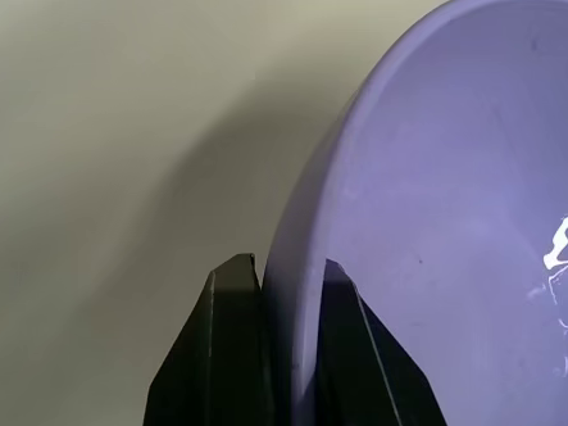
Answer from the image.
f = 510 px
what depth is point <563, 359> at
(in cm) Leave out the unit.
=> 14.9
what depth is point <407, 186> at
(in cm) Leave out the unit.
=> 13.0
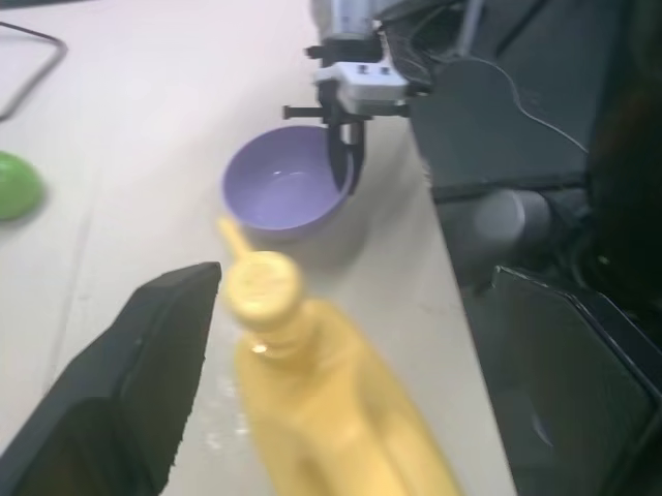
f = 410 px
what depth is point <352, 426> at
(in cm) Leave out the unit.
=> 16.1
what depth is point <615, 389> at
(in cm) Leave out the unit.
=> 6.1
